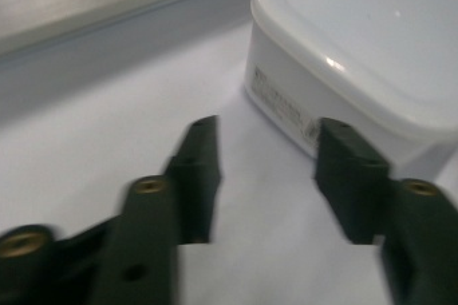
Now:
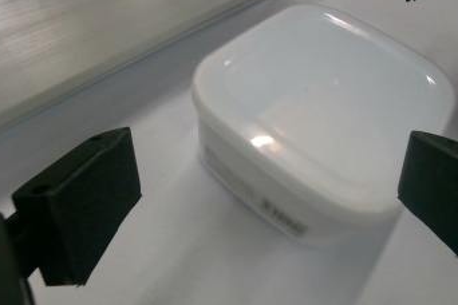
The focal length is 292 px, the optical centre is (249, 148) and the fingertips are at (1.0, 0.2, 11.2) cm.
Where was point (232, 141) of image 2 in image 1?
[292, 50]
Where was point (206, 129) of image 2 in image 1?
[264, 42]
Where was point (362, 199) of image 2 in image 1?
[428, 116]
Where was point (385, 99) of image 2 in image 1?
[446, 36]
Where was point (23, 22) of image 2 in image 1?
out of view
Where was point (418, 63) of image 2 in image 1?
out of view
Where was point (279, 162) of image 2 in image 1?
[342, 72]
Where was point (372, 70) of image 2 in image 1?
[434, 8]
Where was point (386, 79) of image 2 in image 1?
[448, 18]
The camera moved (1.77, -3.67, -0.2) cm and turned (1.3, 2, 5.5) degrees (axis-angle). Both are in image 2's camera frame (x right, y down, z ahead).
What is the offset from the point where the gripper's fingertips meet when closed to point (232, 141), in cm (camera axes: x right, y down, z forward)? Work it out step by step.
Same point in image 1: (292, 50)
Lens distortion: small
Without the rotation = (292, 50) rotated by (-1.3, -2, -5.5) degrees = (272, 55)
Parallax in y = 55 - 141 = -86 px
Pixels from centre = 55 - 148 = -93 px
Depth = (focal length · move down - pixels from centre · move ahead) / parallax = (292 · (-3.67) - (-93) · (-0.2)) / (-86) = (-1071.64 - 18.6) / (-86) = -1090.24 / (-86) = 12.7 cm
Right of the camera = (x - centre x) · depth / focal length = (232 - 249) · 12.7 / 292 = -0.7 cm
Down from the camera = (y - centre y) · depth / focal length = (141 - 148) · 12.7 / 292 = -0.3 cm
Offset = (right, down, depth) - fingertips = (-0.7, -0.3, 12.7) - (1.0, 0.2, 11.2) = (-1.7, -0.5, 1.5) cm
Between the fingers? no
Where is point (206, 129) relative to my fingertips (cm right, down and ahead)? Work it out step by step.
Same point in image 1: (264, 42)
Lens distortion: small
Without the rotation = (264, 42) rotated by (-1.3, -2, -5.5) degrees = (244, 49)
Parallax in y = 49 - 129 = -80 px
Pixels from centre = 49 - 148 = -99 px
Depth = (focal length · move down - pixels from centre · move ahead) / parallax = (292 · (-3.67) - (-99) · (-0.2)) / (-80) = (-1071.64 - 19.8) / (-80) = -1091.44 / (-80) = 13.6 cm
Right of the camera = (x - centre x) · depth / focal length = (206 - 249) · 13.6 / 292 = -2.0 cm
Down from the camera = (y - centre y) · depth / focal length = (129 - 148) · 13.6 / 292 = -0.9 cm
Offset = (right, down, depth) - fingertips = (-2.0, -0.9, 13.6) - (1.0, 0.2, 11.2) = (-3.0, -1.1, 2.4) cm
Between the fingers? no
